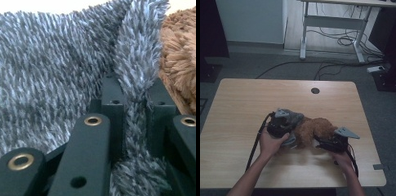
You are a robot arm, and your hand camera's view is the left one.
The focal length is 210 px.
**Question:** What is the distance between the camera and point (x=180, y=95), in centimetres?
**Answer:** 13 cm.

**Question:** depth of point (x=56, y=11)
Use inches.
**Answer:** 12 in.

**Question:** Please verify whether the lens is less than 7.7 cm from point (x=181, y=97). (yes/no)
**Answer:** No.

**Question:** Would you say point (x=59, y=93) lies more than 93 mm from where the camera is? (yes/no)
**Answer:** Yes.

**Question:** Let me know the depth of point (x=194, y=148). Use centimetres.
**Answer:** 6 cm.

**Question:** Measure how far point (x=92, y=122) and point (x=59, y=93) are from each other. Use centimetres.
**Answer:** 6 cm.

